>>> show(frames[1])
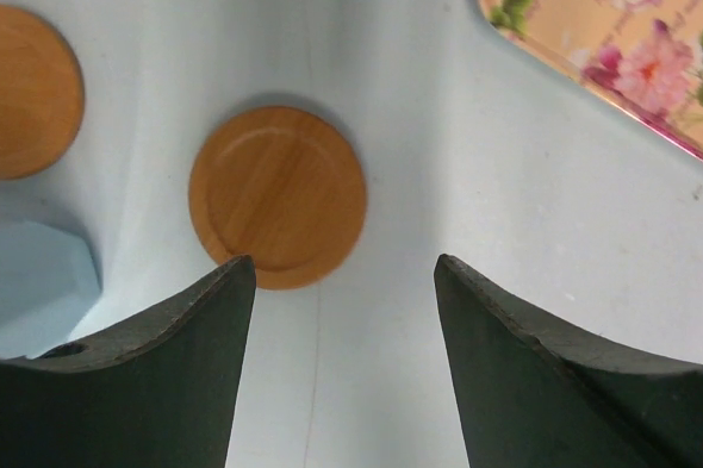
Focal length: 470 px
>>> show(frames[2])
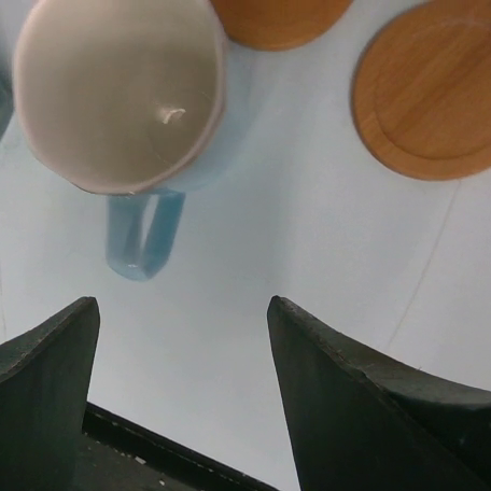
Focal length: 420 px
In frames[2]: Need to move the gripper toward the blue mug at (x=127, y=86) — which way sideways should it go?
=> left
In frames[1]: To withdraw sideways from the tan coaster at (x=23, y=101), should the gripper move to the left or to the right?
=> right
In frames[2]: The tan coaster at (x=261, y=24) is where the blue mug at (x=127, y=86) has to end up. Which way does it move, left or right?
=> right
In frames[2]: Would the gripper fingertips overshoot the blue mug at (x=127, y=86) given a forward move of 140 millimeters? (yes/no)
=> yes
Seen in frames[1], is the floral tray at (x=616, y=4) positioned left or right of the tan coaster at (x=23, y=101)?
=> right
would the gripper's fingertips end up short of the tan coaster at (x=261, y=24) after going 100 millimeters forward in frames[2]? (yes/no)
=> yes
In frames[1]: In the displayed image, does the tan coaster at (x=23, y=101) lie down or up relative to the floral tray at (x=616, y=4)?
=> down
